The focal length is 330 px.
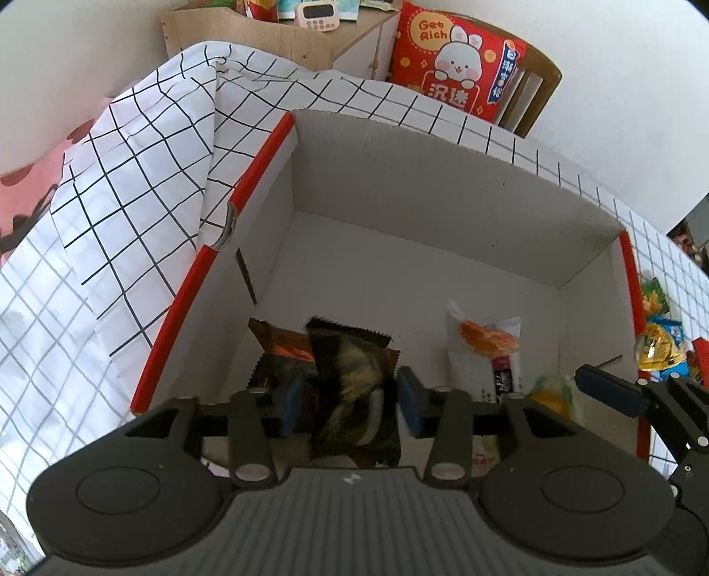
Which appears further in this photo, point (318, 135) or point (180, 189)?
point (180, 189)

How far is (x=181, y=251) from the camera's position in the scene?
256 millimetres

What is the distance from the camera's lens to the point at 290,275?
10.23 inches

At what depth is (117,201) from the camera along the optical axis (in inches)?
10.29

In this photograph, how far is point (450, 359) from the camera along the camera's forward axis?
0.718 ft

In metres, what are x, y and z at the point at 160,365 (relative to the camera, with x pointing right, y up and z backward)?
(-0.082, -0.030, -0.124)

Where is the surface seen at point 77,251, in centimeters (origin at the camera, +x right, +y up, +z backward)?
(-26.1, 4.3, -23.4)

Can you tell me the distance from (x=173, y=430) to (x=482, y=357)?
180 mm

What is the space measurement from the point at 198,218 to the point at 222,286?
142mm

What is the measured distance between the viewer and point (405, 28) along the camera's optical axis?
63.6 centimetres

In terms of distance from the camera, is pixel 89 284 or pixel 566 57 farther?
pixel 566 57

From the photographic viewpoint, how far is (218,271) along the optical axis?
0.16m

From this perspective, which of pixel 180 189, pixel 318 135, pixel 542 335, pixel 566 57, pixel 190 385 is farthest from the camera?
pixel 566 57

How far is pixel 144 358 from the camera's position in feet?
0.68

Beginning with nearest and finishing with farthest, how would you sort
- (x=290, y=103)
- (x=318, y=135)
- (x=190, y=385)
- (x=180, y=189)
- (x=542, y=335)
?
(x=190, y=385)
(x=318, y=135)
(x=542, y=335)
(x=180, y=189)
(x=290, y=103)

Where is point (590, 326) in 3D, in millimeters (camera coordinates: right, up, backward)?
(196, -25, -220)

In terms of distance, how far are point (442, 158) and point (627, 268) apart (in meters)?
0.16

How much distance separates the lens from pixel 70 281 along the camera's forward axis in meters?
0.23

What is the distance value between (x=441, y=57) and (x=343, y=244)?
0.73 m

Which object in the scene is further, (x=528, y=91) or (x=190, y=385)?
(x=528, y=91)

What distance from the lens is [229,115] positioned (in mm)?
334

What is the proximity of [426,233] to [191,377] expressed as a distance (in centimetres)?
21.0

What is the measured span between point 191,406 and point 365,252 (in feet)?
0.70
